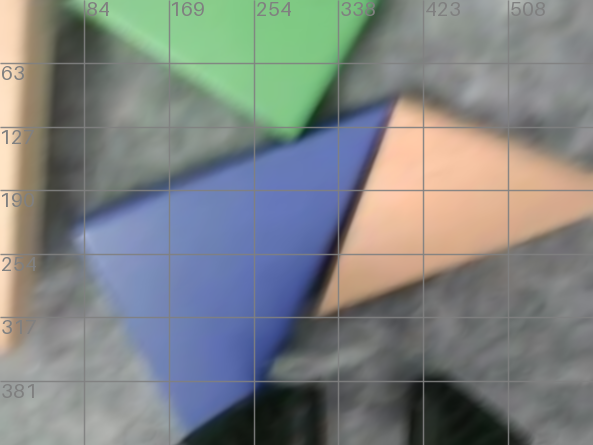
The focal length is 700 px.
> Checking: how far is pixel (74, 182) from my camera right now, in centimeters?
approximately 12.1 centimetres
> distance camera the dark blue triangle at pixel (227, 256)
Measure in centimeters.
approximately 11.4 centimetres
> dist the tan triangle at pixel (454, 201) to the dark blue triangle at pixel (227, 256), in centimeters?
approximately 3.7 centimetres
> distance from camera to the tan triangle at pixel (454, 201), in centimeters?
approximately 10.9 centimetres
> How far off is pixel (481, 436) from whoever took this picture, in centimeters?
approximately 10.6 centimetres
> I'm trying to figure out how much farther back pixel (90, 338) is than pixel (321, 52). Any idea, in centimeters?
approximately 2.5 centimetres
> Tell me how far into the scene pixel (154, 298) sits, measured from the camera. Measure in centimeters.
approximately 11.6 centimetres
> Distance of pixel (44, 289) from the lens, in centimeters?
approximately 12.5 centimetres
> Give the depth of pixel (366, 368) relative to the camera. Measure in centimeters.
approximately 12.9 centimetres
